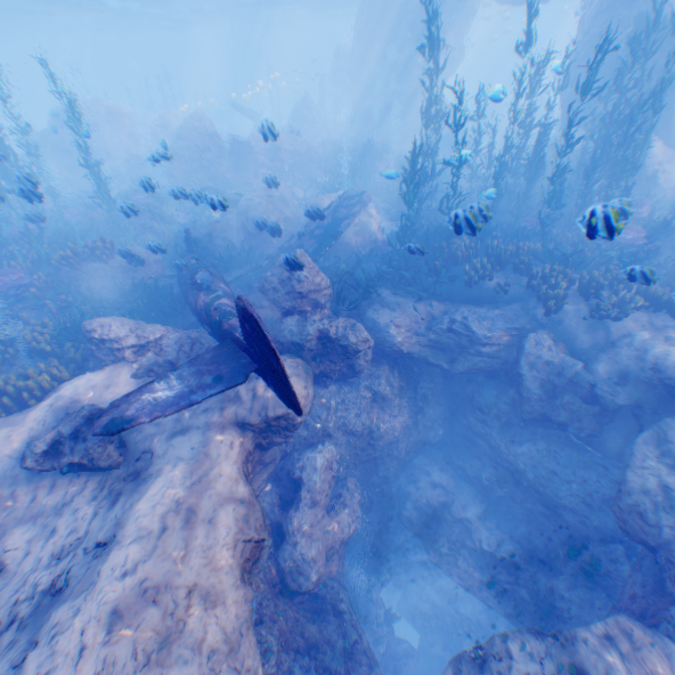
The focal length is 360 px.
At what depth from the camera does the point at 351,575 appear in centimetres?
1387

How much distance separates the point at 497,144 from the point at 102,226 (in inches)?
1370

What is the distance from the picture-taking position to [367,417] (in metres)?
10.6

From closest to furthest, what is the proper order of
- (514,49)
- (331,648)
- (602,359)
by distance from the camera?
(331,648) → (602,359) → (514,49)

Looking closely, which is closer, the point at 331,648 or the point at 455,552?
the point at 331,648

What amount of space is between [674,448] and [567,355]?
3.14 meters

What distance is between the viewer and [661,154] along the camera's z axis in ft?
53.3

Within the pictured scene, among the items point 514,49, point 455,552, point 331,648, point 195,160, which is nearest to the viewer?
point 331,648

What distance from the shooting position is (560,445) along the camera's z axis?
10095 mm

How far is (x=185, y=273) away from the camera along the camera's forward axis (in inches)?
449

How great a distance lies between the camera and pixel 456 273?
477 inches

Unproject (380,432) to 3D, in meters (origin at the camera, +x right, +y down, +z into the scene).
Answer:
(1.27, 2.83, 10.90)

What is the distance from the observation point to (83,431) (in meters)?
6.29

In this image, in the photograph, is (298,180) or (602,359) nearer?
(602,359)

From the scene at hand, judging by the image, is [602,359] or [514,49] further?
[514,49]

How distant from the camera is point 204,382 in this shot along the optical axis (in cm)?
593

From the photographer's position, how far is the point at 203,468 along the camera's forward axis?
6173 mm

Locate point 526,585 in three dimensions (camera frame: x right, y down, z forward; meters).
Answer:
(5.44, 7.13, 10.57)

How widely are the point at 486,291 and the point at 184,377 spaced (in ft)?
30.5

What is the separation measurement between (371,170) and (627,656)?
963 inches

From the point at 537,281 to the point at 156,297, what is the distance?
11881 mm

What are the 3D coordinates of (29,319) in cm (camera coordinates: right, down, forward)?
(-961, -56, 1143)

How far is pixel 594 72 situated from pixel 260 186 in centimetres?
1353
